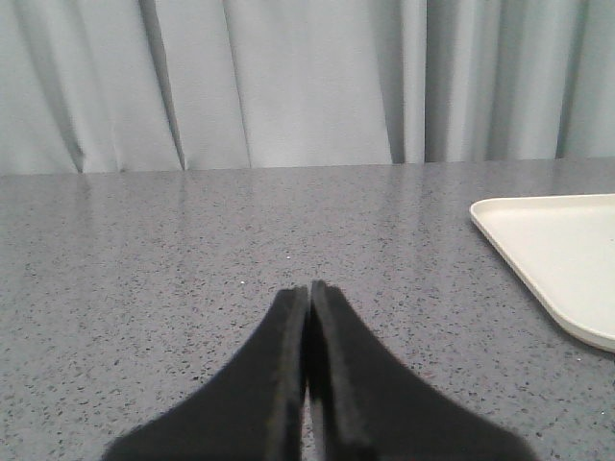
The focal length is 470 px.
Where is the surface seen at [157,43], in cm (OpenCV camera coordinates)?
(-18.5, -20.2, 57.9)

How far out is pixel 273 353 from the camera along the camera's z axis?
80mm

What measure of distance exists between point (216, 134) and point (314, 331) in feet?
1.77

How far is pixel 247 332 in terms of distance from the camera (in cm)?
28.0

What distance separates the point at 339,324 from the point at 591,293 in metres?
0.28

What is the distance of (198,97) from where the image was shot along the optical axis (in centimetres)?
58.8

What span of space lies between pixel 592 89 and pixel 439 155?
212mm

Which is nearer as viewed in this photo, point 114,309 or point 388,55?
point 114,309

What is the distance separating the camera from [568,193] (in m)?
0.49

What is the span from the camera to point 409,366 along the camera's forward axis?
0.25m

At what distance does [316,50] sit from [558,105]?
1.050 ft

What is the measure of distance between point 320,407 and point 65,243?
1.299 feet

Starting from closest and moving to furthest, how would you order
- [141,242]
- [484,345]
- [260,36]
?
[484,345], [141,242], [260,36]

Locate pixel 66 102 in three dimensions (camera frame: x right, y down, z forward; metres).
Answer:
(-0.308, -0.136, 0.606)

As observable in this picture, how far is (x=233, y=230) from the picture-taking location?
0.43 metres

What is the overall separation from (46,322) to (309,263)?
180 mm

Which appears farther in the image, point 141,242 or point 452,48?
point 452,48

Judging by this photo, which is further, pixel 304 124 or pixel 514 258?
pixel 304 124

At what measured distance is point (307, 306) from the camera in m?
0.11

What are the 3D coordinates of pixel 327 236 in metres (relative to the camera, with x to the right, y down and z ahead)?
(0.016, 0.024, 0.410)

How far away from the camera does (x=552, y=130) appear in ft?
2.04

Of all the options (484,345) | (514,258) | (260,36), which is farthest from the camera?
(260,36)

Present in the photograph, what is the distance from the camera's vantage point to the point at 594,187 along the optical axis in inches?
19.83
